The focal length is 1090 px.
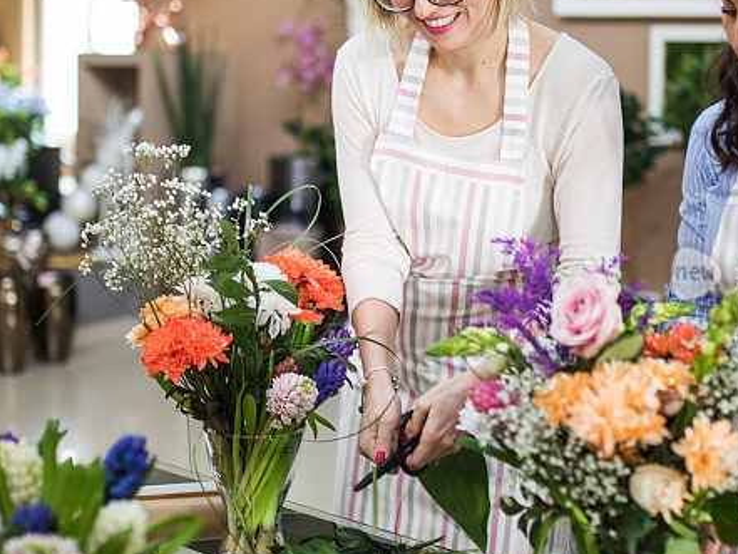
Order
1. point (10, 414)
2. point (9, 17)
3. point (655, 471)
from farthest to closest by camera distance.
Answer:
point (9, 17), point (10, 414), point (655, 471)

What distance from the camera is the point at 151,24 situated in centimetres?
698

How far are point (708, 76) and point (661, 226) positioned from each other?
3.56 m

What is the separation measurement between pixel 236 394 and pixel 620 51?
446 cm

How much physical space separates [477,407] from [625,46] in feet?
15.4

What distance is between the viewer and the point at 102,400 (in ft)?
15.6

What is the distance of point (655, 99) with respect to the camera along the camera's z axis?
5262 millimetres

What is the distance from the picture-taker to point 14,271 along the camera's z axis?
5206 mm

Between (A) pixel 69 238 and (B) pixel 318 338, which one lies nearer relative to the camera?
(B) pixel 318 338

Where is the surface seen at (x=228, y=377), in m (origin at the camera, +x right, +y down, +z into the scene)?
(-0.17, 0.12, 1.29)

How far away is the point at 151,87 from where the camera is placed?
6584mm

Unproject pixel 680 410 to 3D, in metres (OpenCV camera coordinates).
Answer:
(0.26, 0.11, 0.91)

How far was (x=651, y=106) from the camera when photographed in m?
5.27

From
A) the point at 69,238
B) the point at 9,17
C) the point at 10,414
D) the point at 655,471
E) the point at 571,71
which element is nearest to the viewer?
the point at 655,471

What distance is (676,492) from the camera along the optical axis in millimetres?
870

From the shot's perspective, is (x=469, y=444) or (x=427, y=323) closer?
(x=469, y=444)

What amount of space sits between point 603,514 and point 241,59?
6.22m

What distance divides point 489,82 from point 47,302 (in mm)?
3951

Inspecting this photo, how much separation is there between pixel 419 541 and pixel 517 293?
464 mm

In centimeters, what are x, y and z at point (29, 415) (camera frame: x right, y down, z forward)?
(-139, 57, 447)

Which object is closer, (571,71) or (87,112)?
(571,71)

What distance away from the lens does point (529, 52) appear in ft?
5.64

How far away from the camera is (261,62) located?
6784 millimetres
